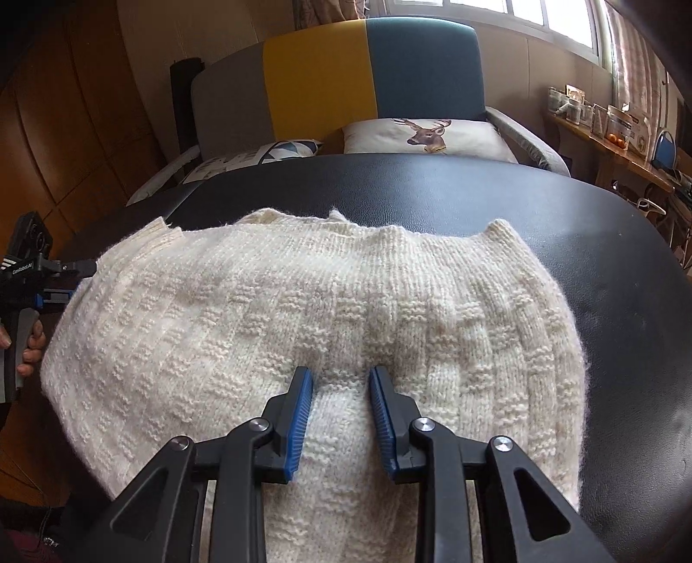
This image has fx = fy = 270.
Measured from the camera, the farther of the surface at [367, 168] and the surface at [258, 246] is the surface at [367, 168].
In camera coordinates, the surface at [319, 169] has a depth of 36.3 cm.
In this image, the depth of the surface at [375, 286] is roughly 13.5 cm.
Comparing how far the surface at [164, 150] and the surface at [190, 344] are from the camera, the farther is the surface at [164, 150].
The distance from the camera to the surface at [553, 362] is 9.0 cm.
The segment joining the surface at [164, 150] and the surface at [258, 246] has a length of 167.8 cm.
